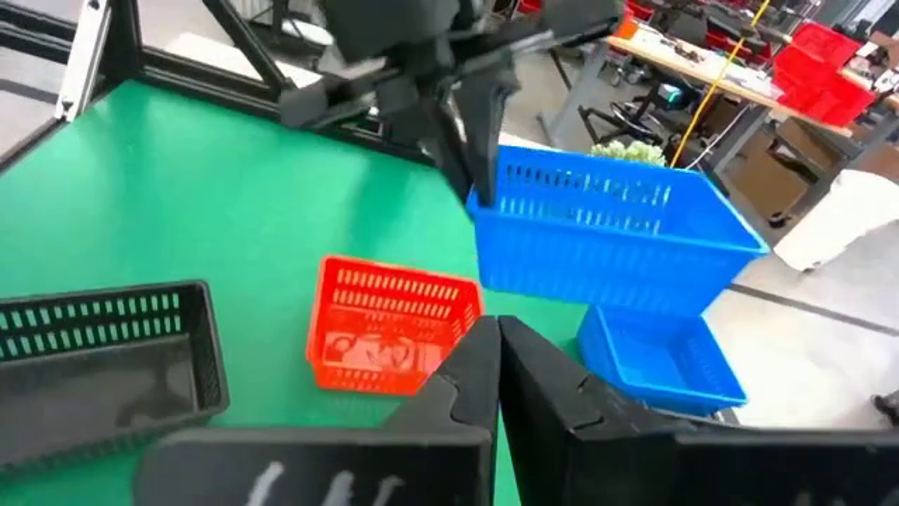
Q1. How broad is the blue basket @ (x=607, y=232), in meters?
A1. 0.143 m

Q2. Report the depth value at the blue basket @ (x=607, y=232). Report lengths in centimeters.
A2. 22.5 cm

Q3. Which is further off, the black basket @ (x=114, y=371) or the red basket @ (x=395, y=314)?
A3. the red basket

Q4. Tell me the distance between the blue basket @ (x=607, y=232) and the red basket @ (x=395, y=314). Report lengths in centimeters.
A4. 26.6 cm

